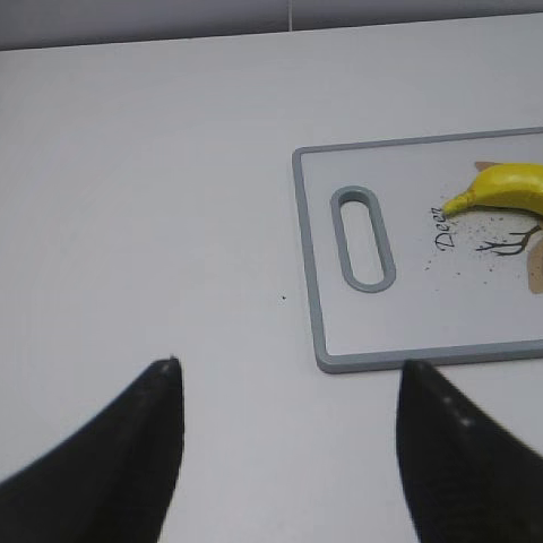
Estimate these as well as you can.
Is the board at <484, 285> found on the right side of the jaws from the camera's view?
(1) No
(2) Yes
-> 2
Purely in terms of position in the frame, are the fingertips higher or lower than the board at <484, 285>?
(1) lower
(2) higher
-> 1
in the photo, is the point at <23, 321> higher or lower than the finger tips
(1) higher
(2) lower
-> 1
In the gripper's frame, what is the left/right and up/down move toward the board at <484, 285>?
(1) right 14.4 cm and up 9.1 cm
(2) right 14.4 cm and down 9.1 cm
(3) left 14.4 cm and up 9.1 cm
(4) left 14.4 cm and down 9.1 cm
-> 2
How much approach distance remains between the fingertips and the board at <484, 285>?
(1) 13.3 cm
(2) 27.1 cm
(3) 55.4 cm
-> 2
